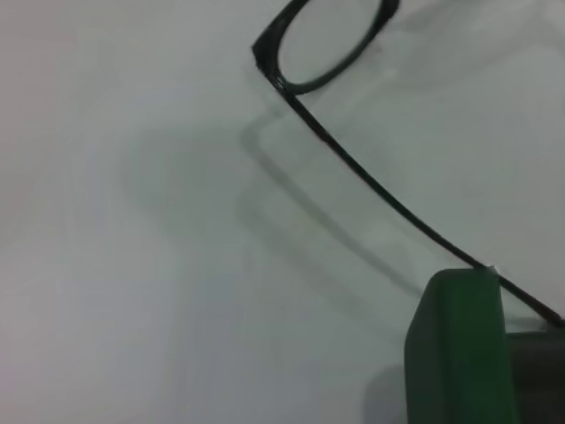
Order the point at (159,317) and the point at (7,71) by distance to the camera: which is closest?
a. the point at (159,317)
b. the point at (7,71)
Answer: a
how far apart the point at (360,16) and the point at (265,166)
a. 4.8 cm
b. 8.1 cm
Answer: b
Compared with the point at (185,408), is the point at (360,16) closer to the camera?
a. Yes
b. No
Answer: b
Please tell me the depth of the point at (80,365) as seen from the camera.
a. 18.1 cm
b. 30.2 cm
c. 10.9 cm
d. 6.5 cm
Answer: b
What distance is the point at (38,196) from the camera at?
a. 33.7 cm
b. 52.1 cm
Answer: a
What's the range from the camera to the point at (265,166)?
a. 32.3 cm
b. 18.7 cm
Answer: a
